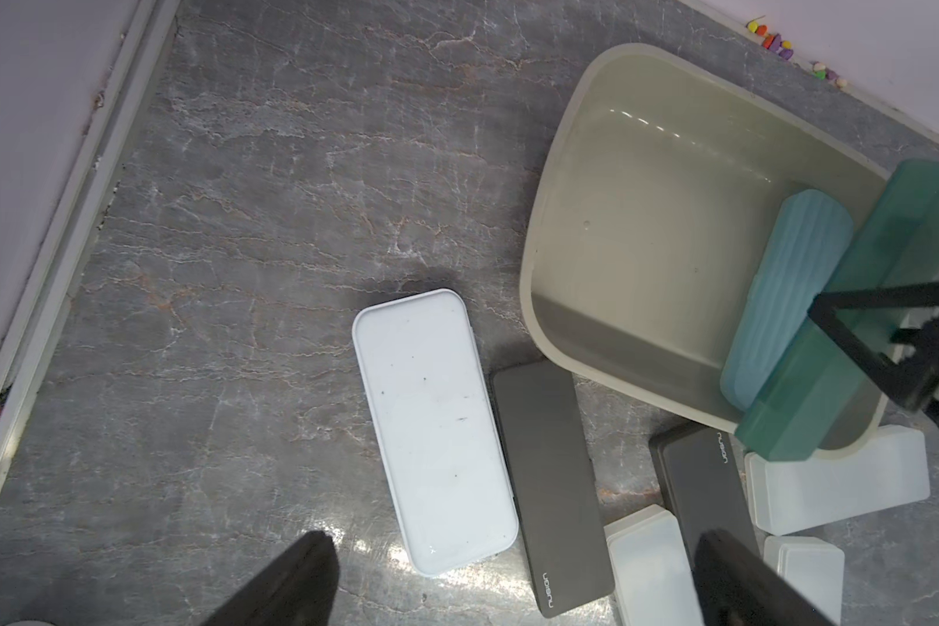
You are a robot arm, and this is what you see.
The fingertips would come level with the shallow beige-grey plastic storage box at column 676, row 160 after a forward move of 14.0 inches.
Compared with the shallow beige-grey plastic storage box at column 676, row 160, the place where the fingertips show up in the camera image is lower.
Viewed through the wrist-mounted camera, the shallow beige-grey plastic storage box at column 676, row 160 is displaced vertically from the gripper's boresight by 2.0 inches up.
